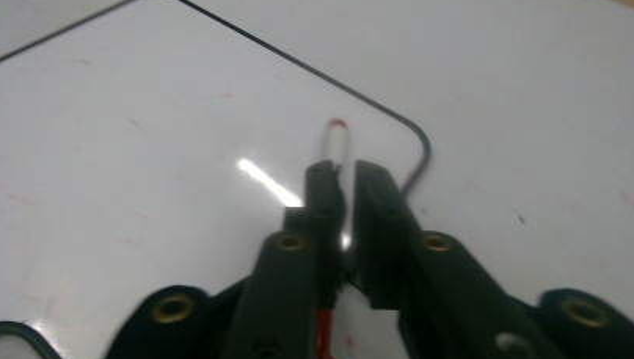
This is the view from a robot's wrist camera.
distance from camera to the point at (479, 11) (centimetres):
23
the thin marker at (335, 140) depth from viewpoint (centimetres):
16
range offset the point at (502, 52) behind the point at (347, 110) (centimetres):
4
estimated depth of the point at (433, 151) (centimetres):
16
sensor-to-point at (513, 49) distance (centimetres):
21
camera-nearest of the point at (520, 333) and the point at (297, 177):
point at (520, 333)
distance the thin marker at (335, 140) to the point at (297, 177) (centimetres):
3
